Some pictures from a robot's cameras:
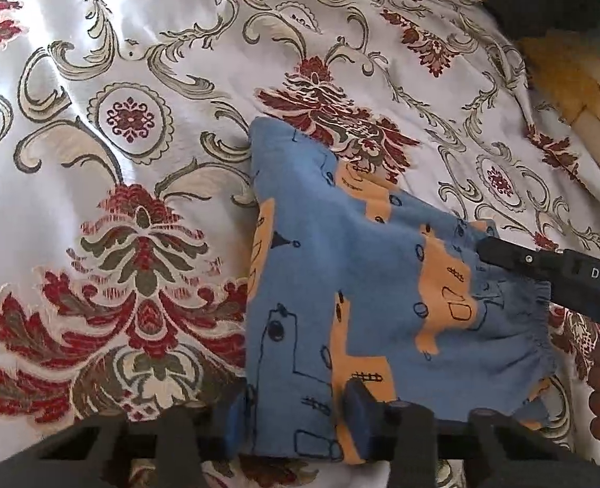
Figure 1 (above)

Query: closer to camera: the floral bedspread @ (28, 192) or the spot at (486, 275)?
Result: floral bedspread @ (28, 192)
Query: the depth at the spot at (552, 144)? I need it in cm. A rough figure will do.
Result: 46
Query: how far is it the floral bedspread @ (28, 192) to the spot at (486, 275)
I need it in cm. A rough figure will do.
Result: 28
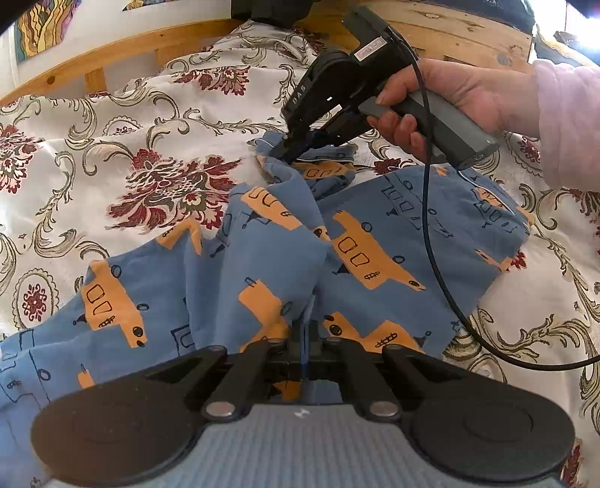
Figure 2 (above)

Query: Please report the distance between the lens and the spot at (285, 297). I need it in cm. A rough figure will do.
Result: 16
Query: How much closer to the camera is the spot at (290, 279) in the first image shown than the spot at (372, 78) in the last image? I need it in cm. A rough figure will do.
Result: 3
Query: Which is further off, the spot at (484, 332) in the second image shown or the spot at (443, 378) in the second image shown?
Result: spot at (484, 332) in the second image shown
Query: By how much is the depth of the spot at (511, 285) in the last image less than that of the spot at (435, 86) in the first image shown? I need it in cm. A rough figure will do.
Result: 29
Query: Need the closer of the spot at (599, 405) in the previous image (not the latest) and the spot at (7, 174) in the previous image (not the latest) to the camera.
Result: spot at (7, 174) in the previous image (not the latest)
